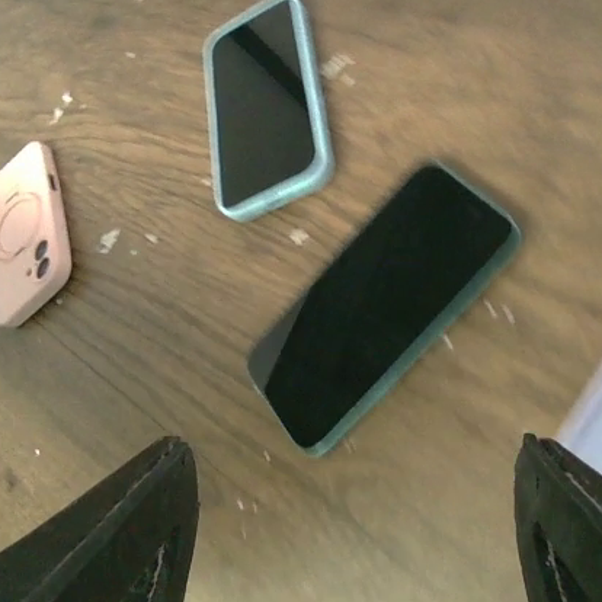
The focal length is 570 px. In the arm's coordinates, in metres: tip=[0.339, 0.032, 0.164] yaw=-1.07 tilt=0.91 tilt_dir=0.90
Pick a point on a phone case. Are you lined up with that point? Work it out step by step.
Phone case: at (313, 179)
Spot straight below the gripper: (531, 483)
Offset right in the image ≈ -0.099 m
Offset up in the image ≈ 0.158 m
Image right, in the arm's axes = (cos(yaw), sin(yaw)) = (cos(-1.07), sin(-1.07)) = (0.480, -0.877)
Image up, in the arm's axes = (-sin(yaw), cos(yaw)) = (0.877, 0.480)
Move = offset right × image right + offset up × image up = -0.099 × (0.480, -0.877) + 0.158 × (0.877, 0.480) = (0.091, 0.163) m
Goal = tip + move = (0.339, 0.032) + (0.091, 0.163) = (0.430, 0.195) m
Length of the move = √(0.091² + 0.163²) = 0.187 m
Lined up (within 0.02 m)? 0.187 ≥ 0.02, so no
